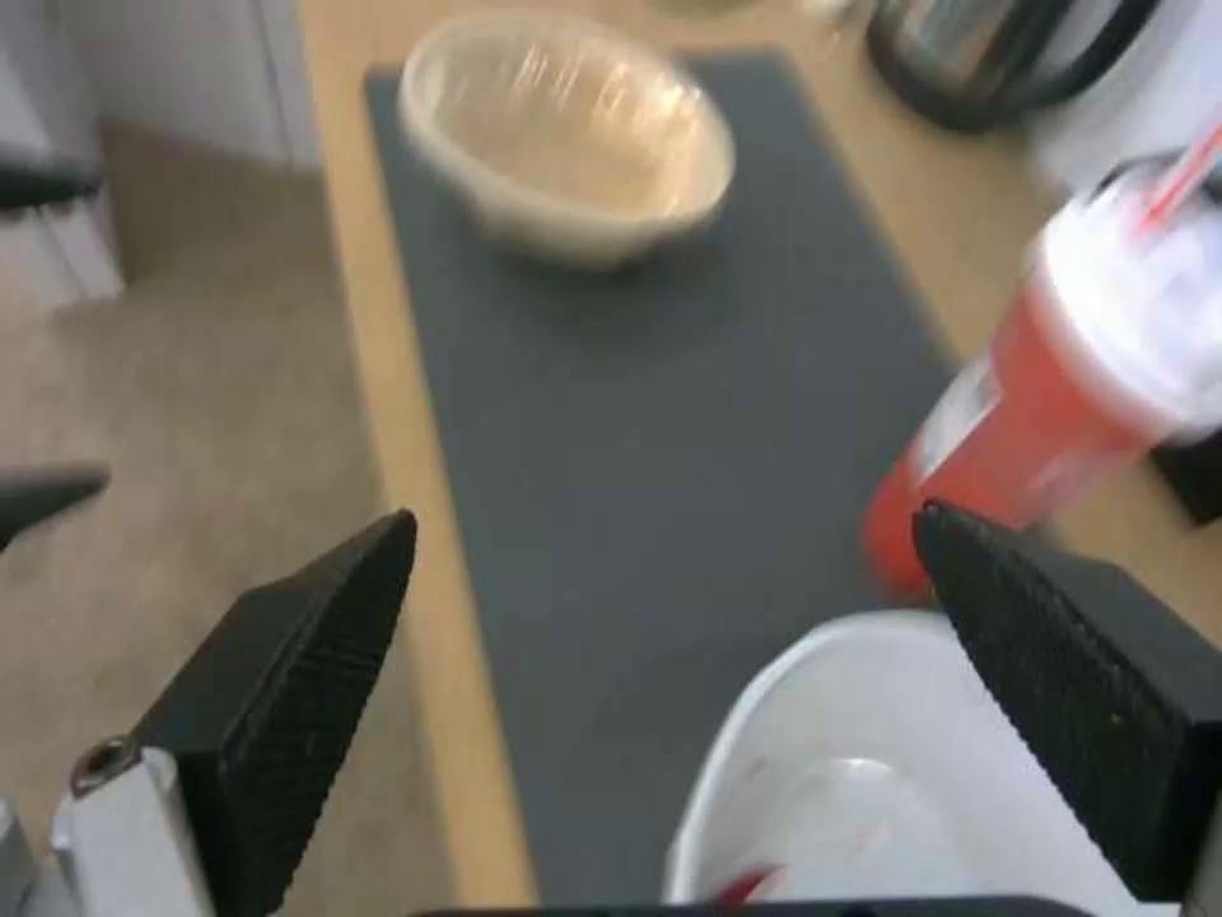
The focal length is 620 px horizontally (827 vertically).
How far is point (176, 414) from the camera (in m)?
1.139
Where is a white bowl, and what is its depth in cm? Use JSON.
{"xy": [587, 150], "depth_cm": 44.4}
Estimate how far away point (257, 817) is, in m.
0.075
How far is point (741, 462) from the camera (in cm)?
40.1
